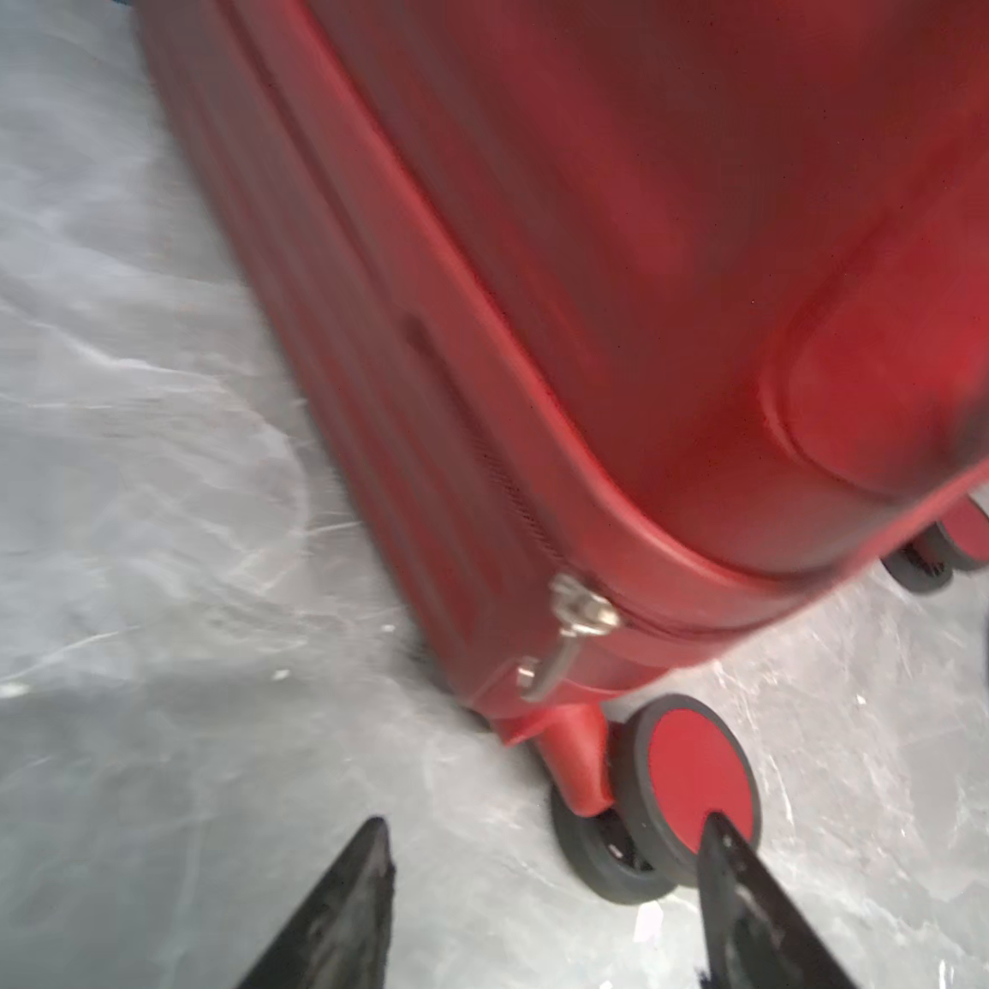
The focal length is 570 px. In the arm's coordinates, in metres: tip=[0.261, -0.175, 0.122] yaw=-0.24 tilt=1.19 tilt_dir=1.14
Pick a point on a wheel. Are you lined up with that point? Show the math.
Wheel: at (598, 847)
Spot straight below the gripper: (394, 931)
Error right in the picture ≈ 0.061 m
Error up in the picture ≈ 0.022 m
Picture right, in the arm's axes = (cos(yaw), sin(yaw)) = (cos(-0.24), sin(-0.24)) = (0.971, -0.238)
Picture up, in the arm's axes = (-sin(yaw), cos(yaw)) = (0.238, 0.971)
Move = error right * picture right + error up * picture up = 0.061 * (0.971, -0.238) + 0.022 * (0.238, 0.971) = (0.064, 0.007) m
New position = tip + move = (0.261, -0.175) + (0.064, 0.007) = (0.325, -0.168) m
Length of the move = sqrt(0.064^2 + 0.007^2) = 0.064 m
Lined up (within 0.02 m)? 0.064 >= 0.02, so no
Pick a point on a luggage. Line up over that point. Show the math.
Luggage: at (689, 280)
Spot straight below the gripper: (394, 931)
Error right in the picture ≈ -0.008 m, ignoring height (the point only appears right of the landing spot because of the viewpoint)
Error up in the picture ≈ 0.053 m
Picture right, in the arm's axes = (cos(yaw), sin(yaw)) = (cos(-0.24), sin(-0.24)) = (0.971, -0.238)
Picture up, in the arm's axes = (-sin(yaw), cos(yaw)) = (0.238, 0.971)
Move = error right * picture right + error up * picture up = -0.008 * (0.971, -0.238) + 0.053 * (0.238, 0.971) = (0.005, 0.053) m
New position = tip + move = (0.261, -0.175) + (0.005, 0.053) = (0.266, -0.122) m
Length of the move = sqrt(0.005^2 + 0.053^2) = 0.053 m
Lined up before moving (within 0.02 m)? 0.053 >= 0.02, so no
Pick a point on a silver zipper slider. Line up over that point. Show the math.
Silver zipper slider: at (586, 615)
Spot straight below the gripper: (394, 931)
Error right in the picture ≈ 0.004 m
Error up in the picture ≈ 0.036 m
Picture right, in the arm's axes = (cos(yaw), sin(yaw)) = (cos(-0.24), sin(-0.24)) = (0.971, -0.238)
Picture up, in the arm's axes = (-sin(yaw), cos(yaw)) = (0.238, 0.971)
Move = error right * picture right + error up * picture up = 0.004 * (0.971, -0.238) + 0.036 * (0.238, 0.971) = (0.012, 0.034) m
New position = tip + move = (0.261, -0.175) + (0.012, 0.034) = (0.273, -0.141) m
Length of the move = sqrt(0.012^2 + 0.034^2) = 0.036 m
Lined up before moving (within 0.02 m)? 0.036 >= 0.02, so no
